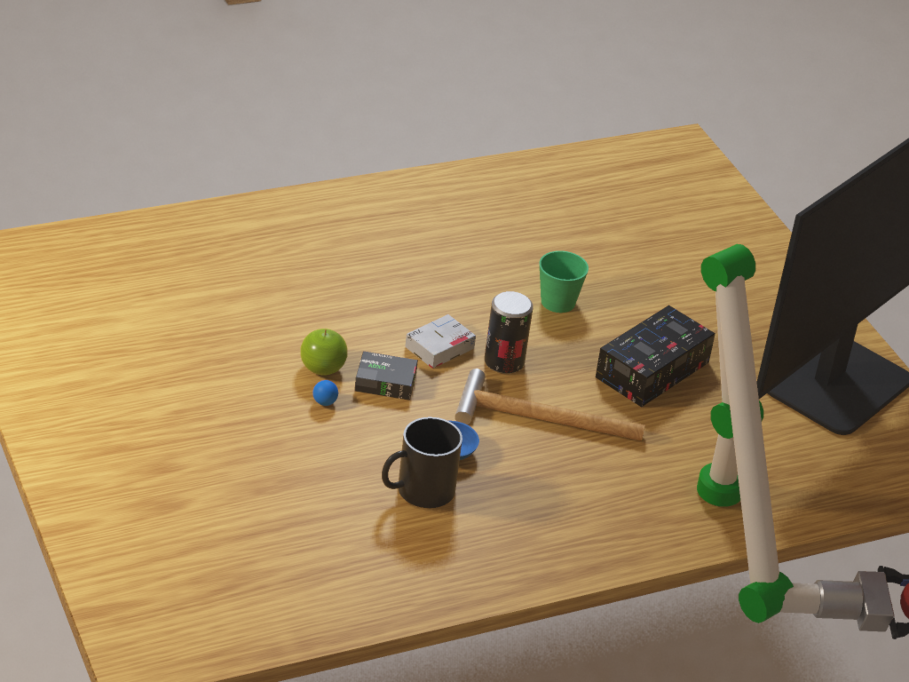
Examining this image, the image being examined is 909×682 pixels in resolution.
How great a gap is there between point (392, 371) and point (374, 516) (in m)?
0.307

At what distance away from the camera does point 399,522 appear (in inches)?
129.00

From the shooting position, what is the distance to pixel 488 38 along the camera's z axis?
6.107 m

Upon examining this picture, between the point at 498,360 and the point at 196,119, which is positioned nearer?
the point at 498,360

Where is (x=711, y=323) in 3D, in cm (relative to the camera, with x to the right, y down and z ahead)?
(43.1, -2.9, 373.1)

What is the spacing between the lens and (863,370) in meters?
3.654

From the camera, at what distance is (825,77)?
611.8 centimetres

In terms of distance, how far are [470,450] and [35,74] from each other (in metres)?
2.729

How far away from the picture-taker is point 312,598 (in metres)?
3.136

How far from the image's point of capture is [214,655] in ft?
9.952

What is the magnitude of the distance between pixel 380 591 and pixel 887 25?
3.712 metres

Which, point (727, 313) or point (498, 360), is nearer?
point (727, 313)

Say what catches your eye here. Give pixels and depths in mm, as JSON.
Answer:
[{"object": "can", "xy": [508, 332], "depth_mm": 3516}]

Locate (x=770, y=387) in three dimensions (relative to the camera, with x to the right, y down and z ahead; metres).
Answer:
(0.483, 0.071, 3.397)

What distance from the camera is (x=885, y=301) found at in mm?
3606

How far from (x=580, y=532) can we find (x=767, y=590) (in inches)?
13.52

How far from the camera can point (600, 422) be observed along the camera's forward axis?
136.43 inches

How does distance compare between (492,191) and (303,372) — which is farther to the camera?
(492,191)
